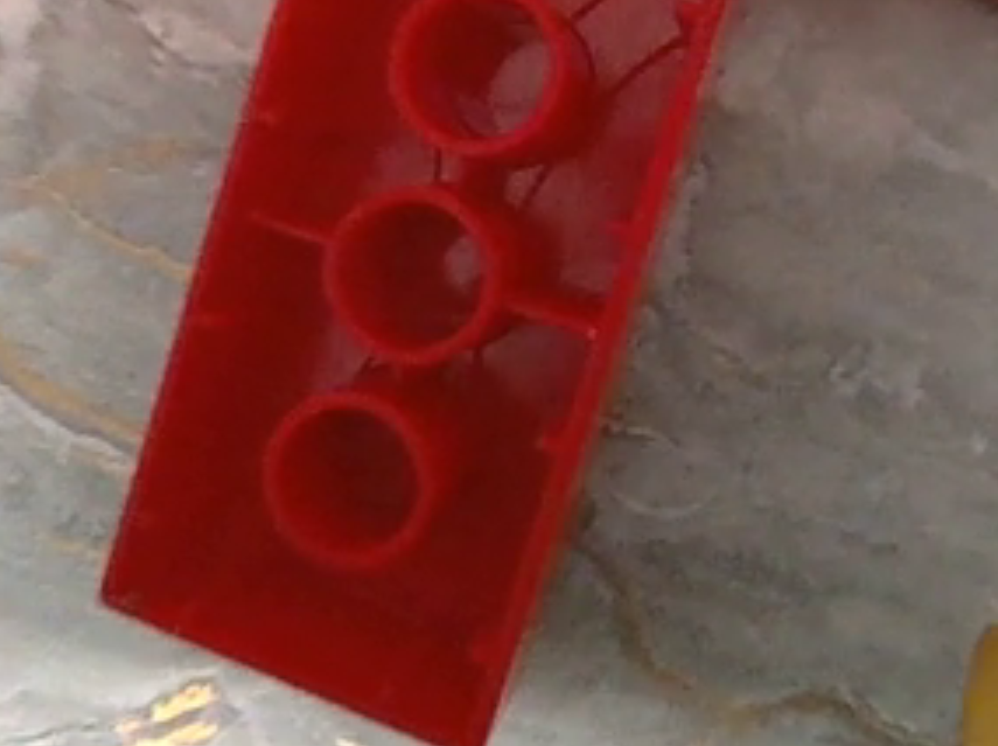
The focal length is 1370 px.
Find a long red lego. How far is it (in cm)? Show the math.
Location: (495, 19)
Edges: (219, 211), (623, 337)
Apparent size = √((623 - 219)² + (337 - 211)²) = 423 px
Physical size ≈ 3.1 cm
Distance from the camera = focal length × physical size / apparent size = 1370 × 3.1 / 423 = 10.0 cm
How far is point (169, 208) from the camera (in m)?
0.128
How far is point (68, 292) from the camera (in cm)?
13.1
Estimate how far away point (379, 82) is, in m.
0.112
